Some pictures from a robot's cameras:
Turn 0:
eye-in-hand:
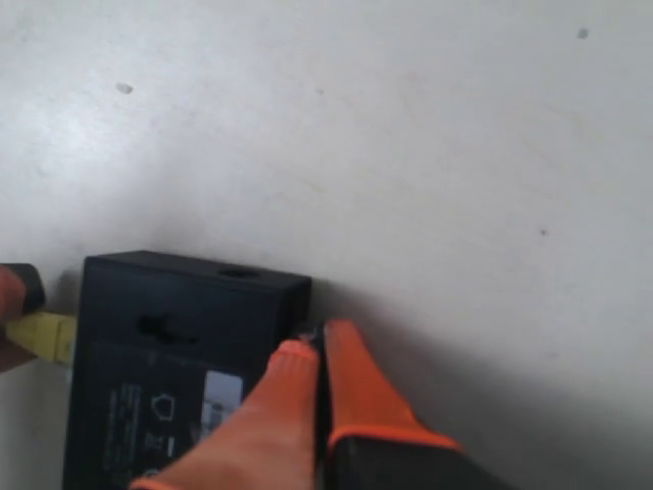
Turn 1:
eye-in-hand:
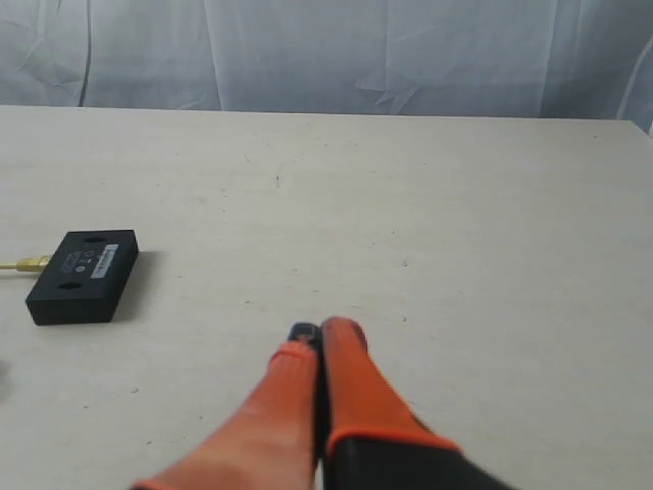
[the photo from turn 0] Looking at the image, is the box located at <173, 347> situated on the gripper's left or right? Left
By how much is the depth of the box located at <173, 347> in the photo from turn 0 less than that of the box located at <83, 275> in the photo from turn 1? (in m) 0.253 meters
